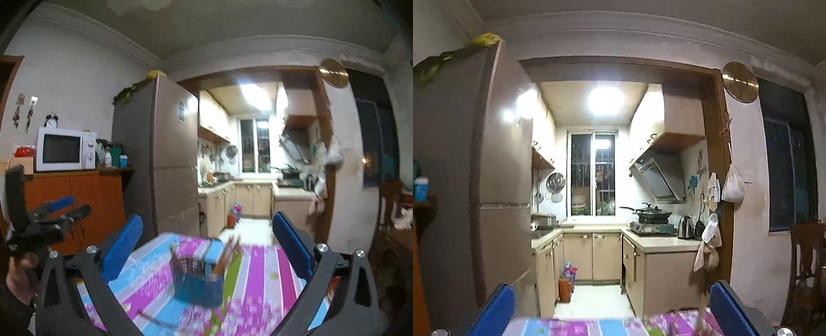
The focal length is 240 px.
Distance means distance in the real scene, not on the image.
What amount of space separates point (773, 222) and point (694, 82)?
128.2 cm

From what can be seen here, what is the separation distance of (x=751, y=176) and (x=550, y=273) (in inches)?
75.45

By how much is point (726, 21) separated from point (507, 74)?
1.692 metres

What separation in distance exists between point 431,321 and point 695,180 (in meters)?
2.214

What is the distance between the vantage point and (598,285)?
9.857ft

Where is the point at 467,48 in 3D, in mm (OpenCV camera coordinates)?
(-666, -582, 855)

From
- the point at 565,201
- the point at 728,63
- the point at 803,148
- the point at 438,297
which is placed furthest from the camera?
the point at 565,201

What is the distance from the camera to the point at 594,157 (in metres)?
3.823

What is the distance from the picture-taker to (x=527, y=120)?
1243mm

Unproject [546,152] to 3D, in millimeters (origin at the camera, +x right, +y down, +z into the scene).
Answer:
(-884, -208, 2894)

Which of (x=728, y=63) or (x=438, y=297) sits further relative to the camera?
(x=728, y=63)

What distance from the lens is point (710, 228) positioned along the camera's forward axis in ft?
5.263

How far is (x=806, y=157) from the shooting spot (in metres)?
1.843

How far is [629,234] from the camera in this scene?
2477 millimetres

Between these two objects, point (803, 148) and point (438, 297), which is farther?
point (803, 148)

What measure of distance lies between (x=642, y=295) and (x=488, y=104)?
1681mm

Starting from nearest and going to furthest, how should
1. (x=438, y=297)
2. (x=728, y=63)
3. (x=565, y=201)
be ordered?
(x=438, y=297), (x=728, y=63), (x=565, y=201)

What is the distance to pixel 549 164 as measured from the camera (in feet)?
10.403

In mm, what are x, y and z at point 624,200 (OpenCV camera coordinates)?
(75, 494, 3682)

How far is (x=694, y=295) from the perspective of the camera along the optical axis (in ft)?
5.552

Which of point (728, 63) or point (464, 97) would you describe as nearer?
point (464, 97)

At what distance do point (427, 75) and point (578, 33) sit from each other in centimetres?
114.3

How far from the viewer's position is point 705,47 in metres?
1.741
